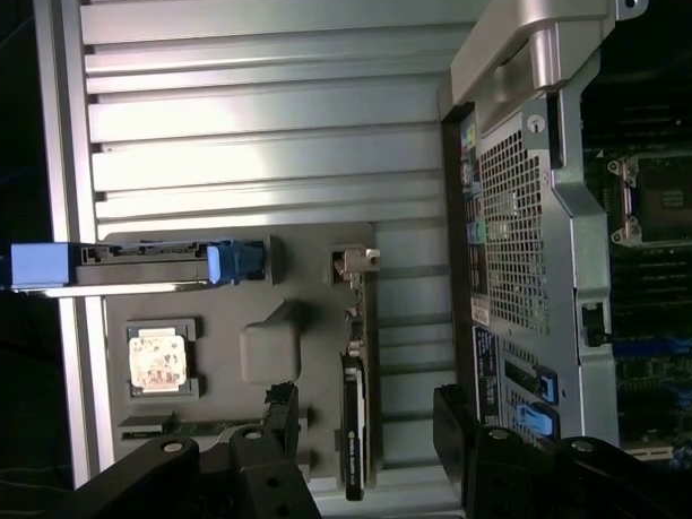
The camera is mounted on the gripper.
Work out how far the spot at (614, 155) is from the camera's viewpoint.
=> 35.0 cm
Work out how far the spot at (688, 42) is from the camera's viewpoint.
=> 28.7 cm
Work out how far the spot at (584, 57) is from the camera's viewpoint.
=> 20.2 cm
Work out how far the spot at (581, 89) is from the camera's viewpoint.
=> 21.5 cm
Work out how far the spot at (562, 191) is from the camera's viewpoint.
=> 21.2 cm
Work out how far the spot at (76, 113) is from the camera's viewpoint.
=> 35.9 cm
